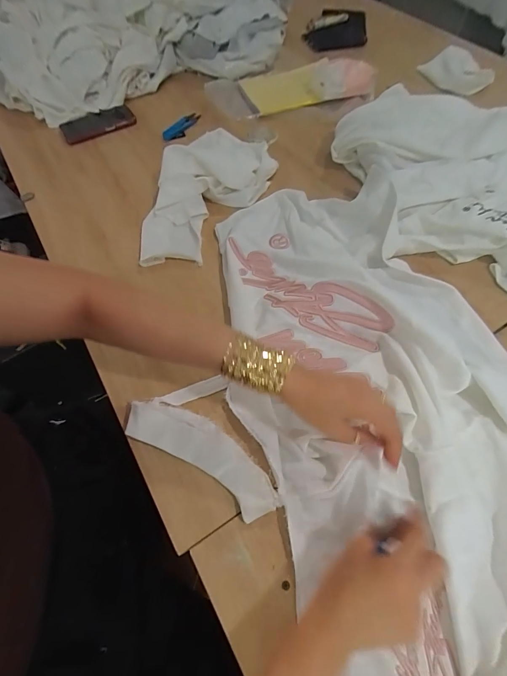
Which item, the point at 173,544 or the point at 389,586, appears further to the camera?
the point at 173,544

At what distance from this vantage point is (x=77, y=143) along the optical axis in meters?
0.748

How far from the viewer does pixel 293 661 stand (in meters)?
0.259

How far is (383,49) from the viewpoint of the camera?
2.929 ft

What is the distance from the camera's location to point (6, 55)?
2.532 feet

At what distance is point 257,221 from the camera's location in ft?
1.890

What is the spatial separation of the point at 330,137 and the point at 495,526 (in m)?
0.700

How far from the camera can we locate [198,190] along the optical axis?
0.582 metres

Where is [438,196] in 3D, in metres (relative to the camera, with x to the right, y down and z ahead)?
(0.303, -0.232, 0.535)

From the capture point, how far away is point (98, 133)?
0.763m

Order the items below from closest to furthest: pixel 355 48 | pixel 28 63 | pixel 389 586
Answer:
pixel 389 586 < pixel 28 63 < pixel 355 48

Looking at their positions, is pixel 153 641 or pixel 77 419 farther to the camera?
pixel 77 419

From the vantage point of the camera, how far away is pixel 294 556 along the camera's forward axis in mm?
344

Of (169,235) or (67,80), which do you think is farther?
(67,80)

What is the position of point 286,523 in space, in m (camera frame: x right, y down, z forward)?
(0.035, 0.202, 0.354)

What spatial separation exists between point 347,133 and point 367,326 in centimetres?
37.8

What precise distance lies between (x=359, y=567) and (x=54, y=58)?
111.8cm

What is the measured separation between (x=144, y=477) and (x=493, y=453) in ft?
1.328

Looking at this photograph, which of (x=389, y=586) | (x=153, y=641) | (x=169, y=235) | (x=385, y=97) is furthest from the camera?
(x=385, y=97)

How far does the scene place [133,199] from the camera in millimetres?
639

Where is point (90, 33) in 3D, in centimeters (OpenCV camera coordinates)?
(-39.7, -74.0, 79.4)

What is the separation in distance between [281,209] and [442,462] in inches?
18.38

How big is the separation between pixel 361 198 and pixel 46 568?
0.640 meters
